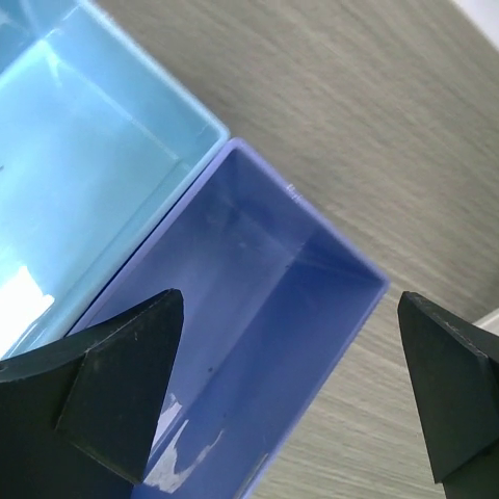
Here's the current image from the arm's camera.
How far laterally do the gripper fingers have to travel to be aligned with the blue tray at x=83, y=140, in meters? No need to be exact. Laterally, the blue tray at x=83, y=140 lies away from the gripper tips by 0.08 m to the left.
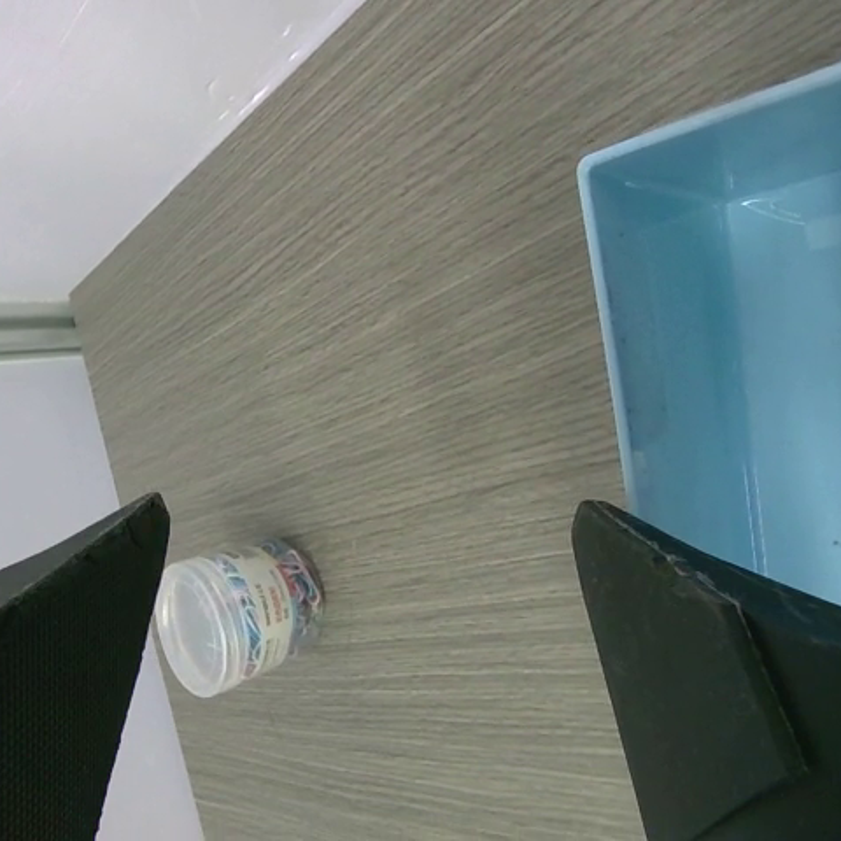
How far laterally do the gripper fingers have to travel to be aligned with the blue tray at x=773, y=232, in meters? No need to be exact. Laterally, the blue tray at x=773, y=232 lies away from the gripper tips by 0.10 m to the right.
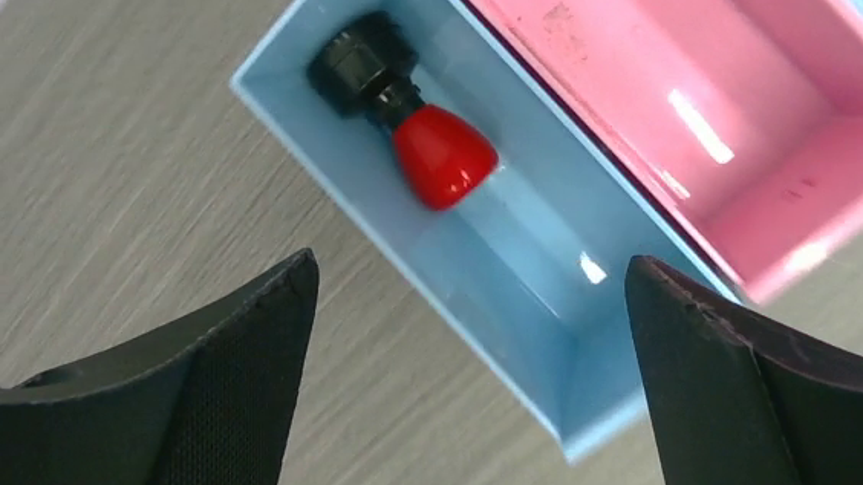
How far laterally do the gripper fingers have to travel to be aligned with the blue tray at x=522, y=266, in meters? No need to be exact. Laterally, the blue tray at x=522, y=266 lies away from the gripper tips by 0.02 m to the right.
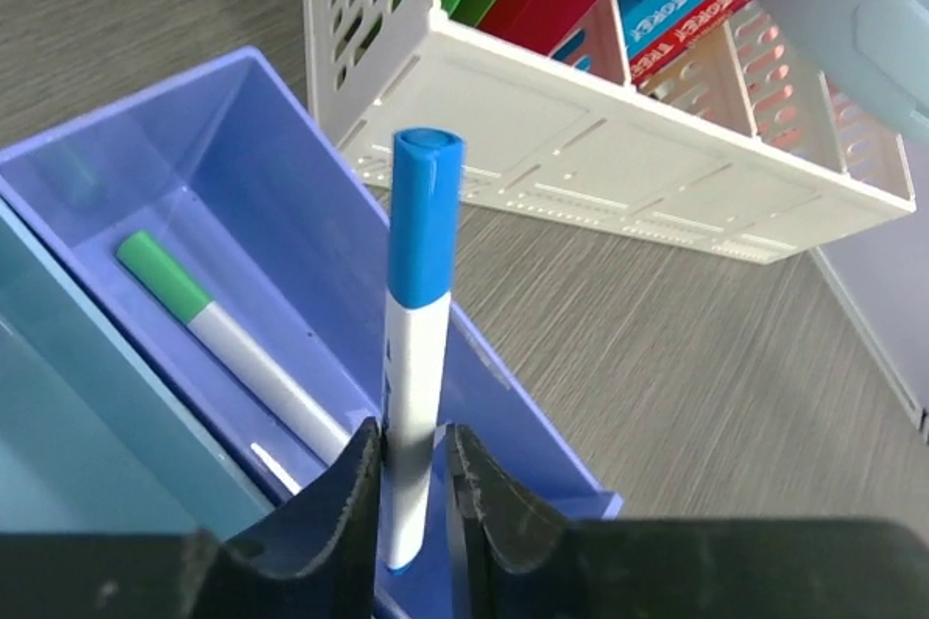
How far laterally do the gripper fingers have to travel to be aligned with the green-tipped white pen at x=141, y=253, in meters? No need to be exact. Laterally, the green-tipped white pen at x=141, y=253 lies away from the gripper tips by 0.08 m to the left.
